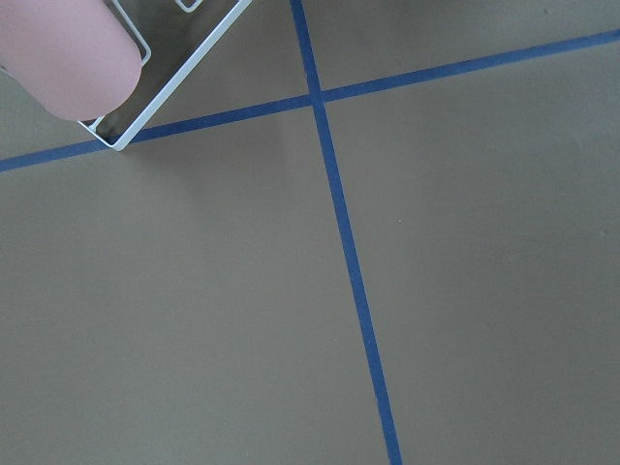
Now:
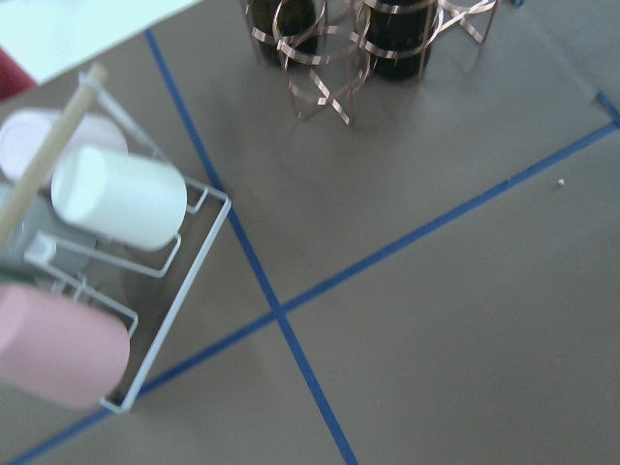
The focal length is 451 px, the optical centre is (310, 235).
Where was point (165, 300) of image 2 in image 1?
[187, 43]
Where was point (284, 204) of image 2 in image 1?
out of view
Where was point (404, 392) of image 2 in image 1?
[427, 222]
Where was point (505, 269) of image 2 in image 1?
[581, 128]
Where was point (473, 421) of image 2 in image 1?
[487, 270]
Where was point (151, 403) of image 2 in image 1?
[148, 152]
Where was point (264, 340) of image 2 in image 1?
[292, 124]
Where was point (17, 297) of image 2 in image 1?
out of view
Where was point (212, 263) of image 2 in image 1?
[254, 16]
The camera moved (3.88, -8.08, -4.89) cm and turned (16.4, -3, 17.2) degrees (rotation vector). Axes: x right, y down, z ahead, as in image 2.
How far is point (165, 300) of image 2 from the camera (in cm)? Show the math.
Same point in image 1: (187, 43)
Lens distortion: small
Corrected for the turn = (187, 43) rotated by (-16.4, 3, -17.2) degrees = (190, 219)
Disparity in y = 219 − 300 = -81 px
Pixels from centre = 219 − 235 = -16 px
Depth = (focal length × move down − pixels from centre × move ahead) ÷ disparity = (451 × (-8.08) − (-16) × (-4.89)) ÷ (-81) = (-3644.08 − 78.24) ÷ (-81) = -3722.32 ÷ (-81) = 46.0 cm
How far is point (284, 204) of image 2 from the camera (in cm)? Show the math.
Same point in image 1: out of view, so can't triangulate
Depth by eye ≈ 47.8 cm
